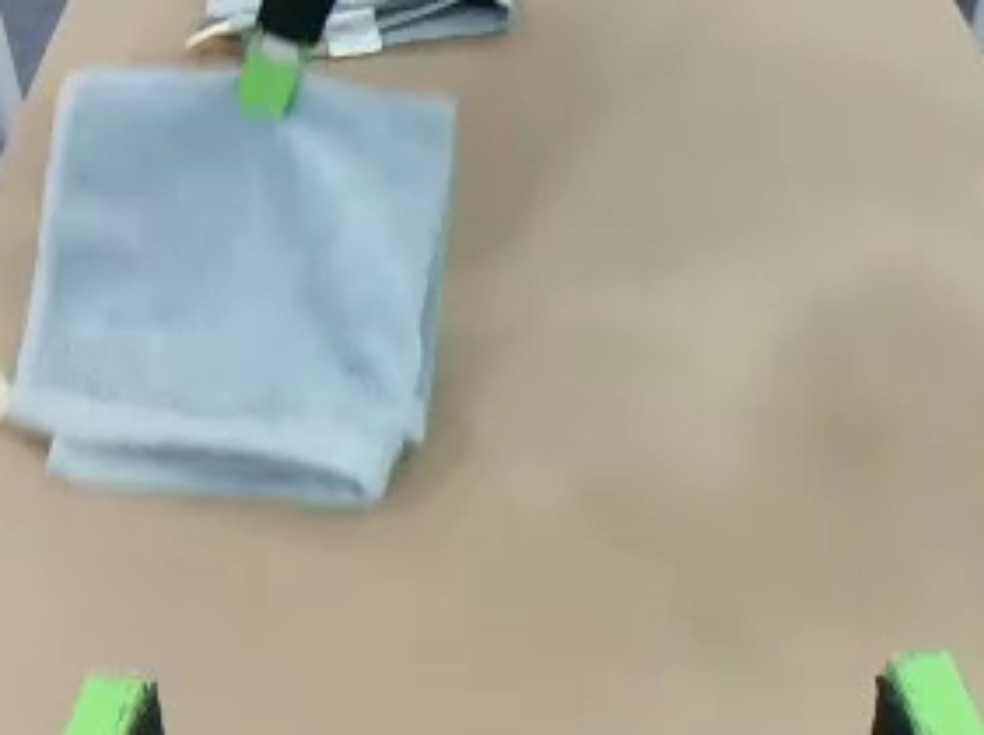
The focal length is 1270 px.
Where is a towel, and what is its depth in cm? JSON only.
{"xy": [236, 292], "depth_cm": 52.9}
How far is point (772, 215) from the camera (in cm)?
65.1
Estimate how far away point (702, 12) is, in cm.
79.1
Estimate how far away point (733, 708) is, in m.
0.46
